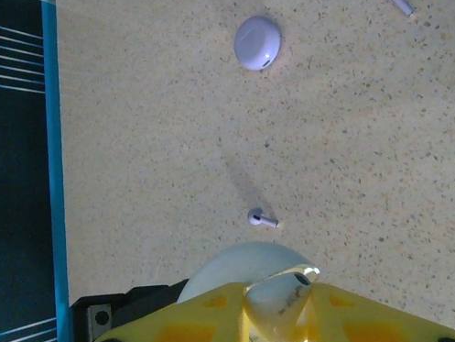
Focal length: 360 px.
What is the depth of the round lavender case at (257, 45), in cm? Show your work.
Physical size ≈ 4.9 cm
Opposite edges: (257, 16), (257, 70)
Apparent size = 70 − 16 = 54 px
Distance = focal length × physical size / apparent size = 360 × 4.9 / 54 = 32.7 cm
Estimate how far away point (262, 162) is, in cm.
34.9
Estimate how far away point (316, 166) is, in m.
0.312
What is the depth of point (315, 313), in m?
0.075
